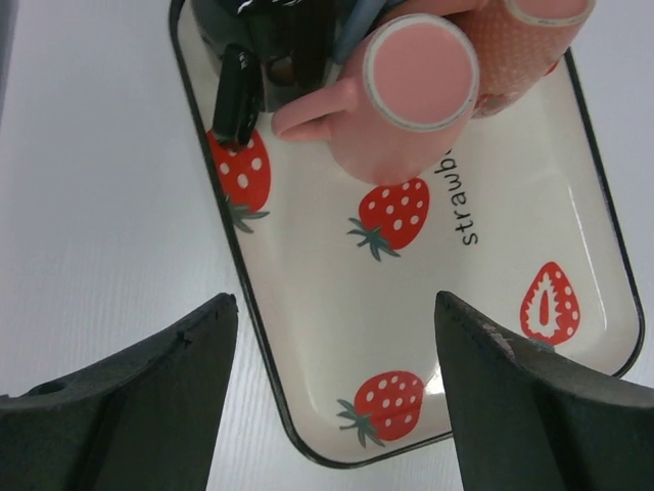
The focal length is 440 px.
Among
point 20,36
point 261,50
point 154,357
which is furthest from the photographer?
point 20,36

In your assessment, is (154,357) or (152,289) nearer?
(154,357)

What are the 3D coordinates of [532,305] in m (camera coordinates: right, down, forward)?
(0.150, 0.043, 0.315)

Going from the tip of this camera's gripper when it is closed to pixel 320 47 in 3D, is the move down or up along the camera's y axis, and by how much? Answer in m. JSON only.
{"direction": "up", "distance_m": 0.127}

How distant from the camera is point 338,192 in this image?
0.310 m

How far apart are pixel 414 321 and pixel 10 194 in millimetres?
290

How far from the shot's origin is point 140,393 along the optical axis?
0.077m

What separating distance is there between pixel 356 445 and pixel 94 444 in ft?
0.893

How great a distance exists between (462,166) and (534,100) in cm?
7.3

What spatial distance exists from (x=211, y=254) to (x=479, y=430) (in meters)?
0.239

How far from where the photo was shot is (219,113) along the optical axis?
25.0cm

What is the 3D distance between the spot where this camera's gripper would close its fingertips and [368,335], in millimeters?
169

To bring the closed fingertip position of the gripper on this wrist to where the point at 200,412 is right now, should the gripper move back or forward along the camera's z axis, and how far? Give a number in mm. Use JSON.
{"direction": "back", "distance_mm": 41}

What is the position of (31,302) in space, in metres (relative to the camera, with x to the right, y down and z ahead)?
(-0.200, 0.038, 0.302)

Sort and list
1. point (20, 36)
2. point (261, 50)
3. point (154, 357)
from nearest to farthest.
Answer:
point (154, 357) < point (261, 50) < point (20, 36)

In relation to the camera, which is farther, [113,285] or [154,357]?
[113,285]

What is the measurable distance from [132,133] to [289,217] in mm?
122

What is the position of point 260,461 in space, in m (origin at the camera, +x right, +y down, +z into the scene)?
(-0.047, 0.151, 0.309)

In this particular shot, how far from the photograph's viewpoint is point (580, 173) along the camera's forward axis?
0.314m

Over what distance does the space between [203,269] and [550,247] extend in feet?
0.815

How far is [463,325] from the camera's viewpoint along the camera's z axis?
11.1cm

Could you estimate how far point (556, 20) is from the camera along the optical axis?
211 millimetres

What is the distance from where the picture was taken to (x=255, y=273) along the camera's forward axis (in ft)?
0.995

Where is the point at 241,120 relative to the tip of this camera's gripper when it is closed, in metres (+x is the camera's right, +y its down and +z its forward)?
(-0.051, -0.091, 0.106)

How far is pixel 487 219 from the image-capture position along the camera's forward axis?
315 millimetres

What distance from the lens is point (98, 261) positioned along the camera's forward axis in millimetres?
304

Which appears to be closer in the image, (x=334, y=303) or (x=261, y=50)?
(x=261, y=50)
